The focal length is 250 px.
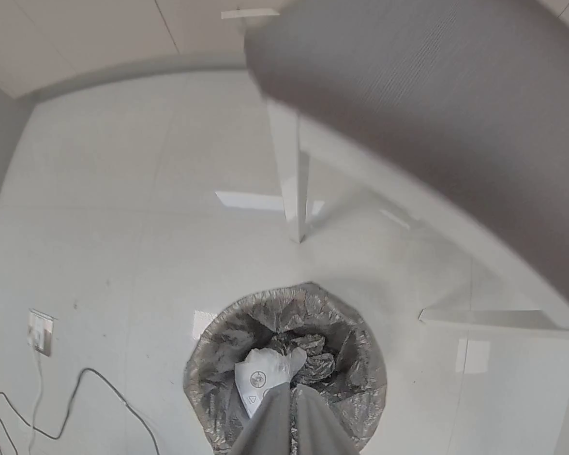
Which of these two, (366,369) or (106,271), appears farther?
(106,271)

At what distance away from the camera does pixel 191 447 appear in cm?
42.3

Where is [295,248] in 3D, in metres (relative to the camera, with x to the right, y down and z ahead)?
(0.024, 0.044, 0.537)

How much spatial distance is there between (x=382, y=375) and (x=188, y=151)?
24.83 inches

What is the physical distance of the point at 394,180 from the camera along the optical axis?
168 millimetres

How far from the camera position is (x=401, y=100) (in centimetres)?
9.2

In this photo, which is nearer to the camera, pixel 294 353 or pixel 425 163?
pixel 425 163

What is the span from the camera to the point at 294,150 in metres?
0.205

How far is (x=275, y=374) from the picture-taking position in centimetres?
32.9

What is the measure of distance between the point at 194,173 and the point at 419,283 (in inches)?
23.11

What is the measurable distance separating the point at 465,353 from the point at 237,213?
62.4 cm

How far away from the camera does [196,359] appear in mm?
258

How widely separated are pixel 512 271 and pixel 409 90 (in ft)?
0.520

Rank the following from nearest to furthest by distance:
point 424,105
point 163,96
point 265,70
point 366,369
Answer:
point 424,105 → point 265,70 → point 366,369 → point 163,96

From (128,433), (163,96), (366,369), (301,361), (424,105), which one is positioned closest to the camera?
(424,105)

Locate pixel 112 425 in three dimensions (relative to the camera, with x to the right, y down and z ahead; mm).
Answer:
(-446, 486, 438)

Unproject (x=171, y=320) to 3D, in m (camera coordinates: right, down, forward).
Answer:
(-0.256, 0.203, 0.506)

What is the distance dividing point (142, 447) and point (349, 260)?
682 millimetres

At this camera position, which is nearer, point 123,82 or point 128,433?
point 128,433

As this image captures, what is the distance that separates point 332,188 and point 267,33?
46.8cm

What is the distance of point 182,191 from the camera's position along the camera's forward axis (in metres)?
0.587

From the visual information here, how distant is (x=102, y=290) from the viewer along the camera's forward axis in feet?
1.744

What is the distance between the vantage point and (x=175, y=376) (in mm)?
472
